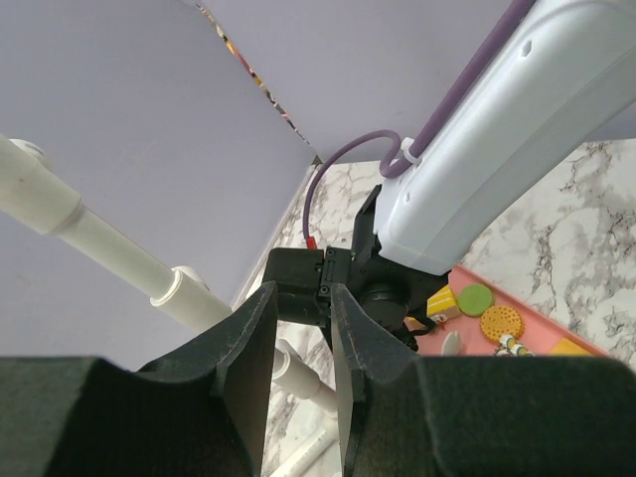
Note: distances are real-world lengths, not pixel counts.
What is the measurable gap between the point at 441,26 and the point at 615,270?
394mm

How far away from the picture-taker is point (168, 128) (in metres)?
0.672

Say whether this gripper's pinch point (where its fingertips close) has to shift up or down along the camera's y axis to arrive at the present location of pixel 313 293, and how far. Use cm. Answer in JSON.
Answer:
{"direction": "down", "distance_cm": 2.1}

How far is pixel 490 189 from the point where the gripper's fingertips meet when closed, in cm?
11.5

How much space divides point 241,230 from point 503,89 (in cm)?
67.8

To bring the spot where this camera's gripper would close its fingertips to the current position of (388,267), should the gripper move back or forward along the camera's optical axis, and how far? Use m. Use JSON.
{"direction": "forward", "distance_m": 0.110}

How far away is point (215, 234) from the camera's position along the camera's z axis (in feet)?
2.462

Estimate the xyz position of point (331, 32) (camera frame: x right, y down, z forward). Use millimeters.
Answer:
(16, -345, 633)

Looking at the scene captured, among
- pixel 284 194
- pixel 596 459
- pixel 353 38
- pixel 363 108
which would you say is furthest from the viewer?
pixel 284 194

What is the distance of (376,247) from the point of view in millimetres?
257

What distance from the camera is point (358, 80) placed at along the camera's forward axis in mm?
697

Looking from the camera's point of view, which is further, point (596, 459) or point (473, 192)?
point (473, 192)

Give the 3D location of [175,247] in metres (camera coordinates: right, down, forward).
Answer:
(-0.259, 0.008, 0.690)

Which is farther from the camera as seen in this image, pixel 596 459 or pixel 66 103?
pixel 66 103

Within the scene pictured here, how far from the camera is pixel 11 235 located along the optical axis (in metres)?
0.514

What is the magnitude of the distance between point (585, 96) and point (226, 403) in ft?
0.578

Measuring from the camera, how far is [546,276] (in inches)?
18.92

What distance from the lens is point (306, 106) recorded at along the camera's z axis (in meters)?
0.815

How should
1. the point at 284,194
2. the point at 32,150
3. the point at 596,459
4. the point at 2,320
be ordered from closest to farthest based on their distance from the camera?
the point at 596,459 → the point at 32,150 → the point at 2,320 → the point at 284,194

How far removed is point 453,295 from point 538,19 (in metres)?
0.404

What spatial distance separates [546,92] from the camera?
0.158 m

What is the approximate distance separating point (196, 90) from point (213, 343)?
0.717m

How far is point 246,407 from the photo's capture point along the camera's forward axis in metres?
0.090

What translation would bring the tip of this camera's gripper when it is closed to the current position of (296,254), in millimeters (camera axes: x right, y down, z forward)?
(-14, -9, 182)

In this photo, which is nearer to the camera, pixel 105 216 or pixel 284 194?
pixel 105 216

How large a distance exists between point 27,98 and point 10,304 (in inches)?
10.98

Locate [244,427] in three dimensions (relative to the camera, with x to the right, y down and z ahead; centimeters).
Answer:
(-1.7, 4.2, 8.8)
